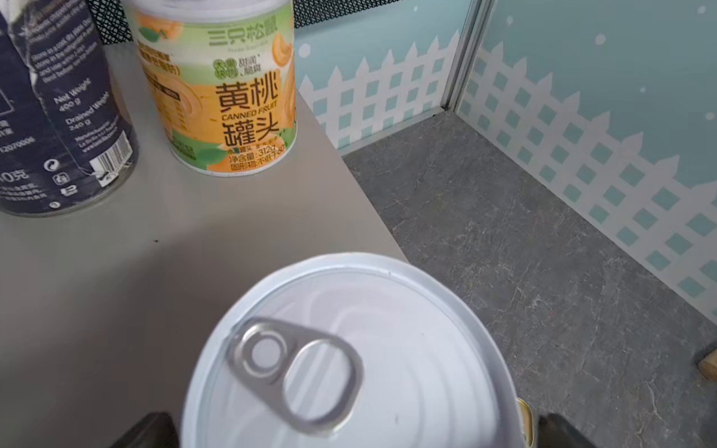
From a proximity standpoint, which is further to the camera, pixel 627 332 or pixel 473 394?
pixel 627 332

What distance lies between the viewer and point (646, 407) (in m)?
0.52

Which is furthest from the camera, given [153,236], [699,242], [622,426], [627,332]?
[699,242]

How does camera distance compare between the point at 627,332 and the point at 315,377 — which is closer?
the point at 315,377

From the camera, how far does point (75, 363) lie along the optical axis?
5.53 inches

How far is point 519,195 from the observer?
73.2 centimetres

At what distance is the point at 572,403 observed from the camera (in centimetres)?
50.8

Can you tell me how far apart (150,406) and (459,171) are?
69.7cm

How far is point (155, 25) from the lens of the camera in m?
0.14

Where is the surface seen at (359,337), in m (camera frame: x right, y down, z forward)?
(0.000, 0.027, 0.096)

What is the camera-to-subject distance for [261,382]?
3.44 inches

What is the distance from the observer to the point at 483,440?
0.292 ft

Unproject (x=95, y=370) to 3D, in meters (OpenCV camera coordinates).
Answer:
(-0.099, 0.051, 0.140)

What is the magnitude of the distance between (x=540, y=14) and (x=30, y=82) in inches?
30.19

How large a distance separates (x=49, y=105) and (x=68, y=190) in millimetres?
40

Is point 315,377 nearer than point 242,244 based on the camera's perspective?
Yes

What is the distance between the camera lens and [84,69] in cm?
15.2

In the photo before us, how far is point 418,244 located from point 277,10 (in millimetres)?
509

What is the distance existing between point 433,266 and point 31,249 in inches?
20.63

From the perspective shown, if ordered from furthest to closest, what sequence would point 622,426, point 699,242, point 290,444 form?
point 699,242 > point 622,426 > point 290,444

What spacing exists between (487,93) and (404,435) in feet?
2.82

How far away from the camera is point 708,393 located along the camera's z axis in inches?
21.18

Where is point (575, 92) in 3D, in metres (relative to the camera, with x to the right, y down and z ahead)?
(0.390, -0.222, 0.685)
